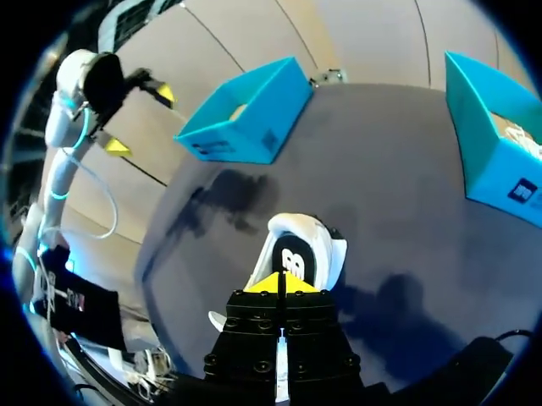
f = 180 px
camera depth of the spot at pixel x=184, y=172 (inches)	26.1
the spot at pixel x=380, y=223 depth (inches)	9.4
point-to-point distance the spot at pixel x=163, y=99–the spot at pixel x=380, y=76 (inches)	67.3
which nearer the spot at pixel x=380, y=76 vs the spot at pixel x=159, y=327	spot at pixel x=159, y=327
